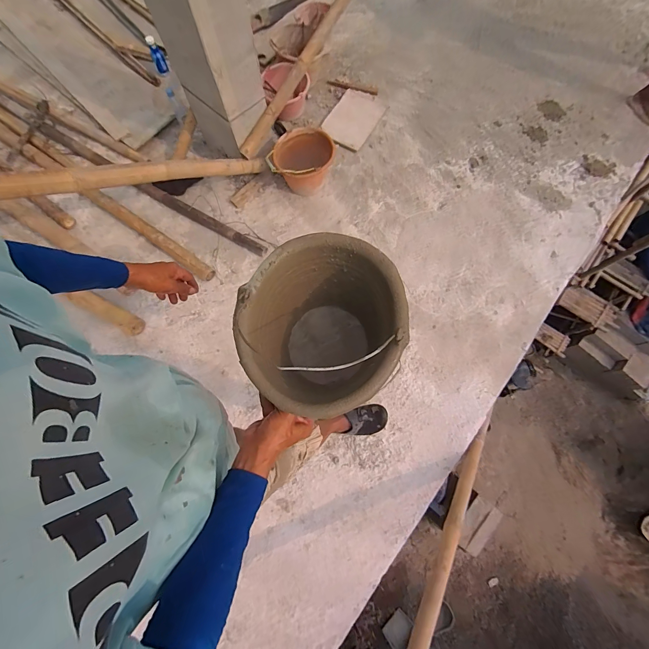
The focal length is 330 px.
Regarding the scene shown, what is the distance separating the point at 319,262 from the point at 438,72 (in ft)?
6.240

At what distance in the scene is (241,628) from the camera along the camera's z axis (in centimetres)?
113.1

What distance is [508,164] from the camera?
1631mm

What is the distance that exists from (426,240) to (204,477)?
55.66 inches

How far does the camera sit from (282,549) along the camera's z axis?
3.957ft

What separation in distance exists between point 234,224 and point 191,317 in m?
0.485

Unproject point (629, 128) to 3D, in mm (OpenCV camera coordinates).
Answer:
(1650, -1060, 1760)

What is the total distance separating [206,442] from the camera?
0.441 meters

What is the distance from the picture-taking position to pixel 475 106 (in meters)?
1.697

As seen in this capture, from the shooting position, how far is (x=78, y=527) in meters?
0.207

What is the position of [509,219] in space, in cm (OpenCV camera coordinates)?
(89.4, -50.7, 156.9)

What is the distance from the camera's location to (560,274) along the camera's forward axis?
1492 millimetres

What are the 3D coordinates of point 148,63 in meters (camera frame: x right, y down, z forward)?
(-0.939, -1.391, 1.737)

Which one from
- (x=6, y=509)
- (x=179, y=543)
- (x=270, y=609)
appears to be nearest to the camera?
(x=6, y=509)

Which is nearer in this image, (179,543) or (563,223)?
(179,543)

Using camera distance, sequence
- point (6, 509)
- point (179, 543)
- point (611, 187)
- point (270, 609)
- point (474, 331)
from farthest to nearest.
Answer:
point (611, 187) > point (474, 331) > point (270, 609) > point (179, 543) > point (6, 509)

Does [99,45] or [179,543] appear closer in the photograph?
[179,543]

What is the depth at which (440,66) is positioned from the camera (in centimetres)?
179.8

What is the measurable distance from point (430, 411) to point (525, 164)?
1.327m

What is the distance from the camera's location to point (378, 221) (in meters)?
1.562

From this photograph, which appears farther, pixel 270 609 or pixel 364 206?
pixel 364 206

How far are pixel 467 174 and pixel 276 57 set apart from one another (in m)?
1.152

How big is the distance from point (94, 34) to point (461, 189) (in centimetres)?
216.7
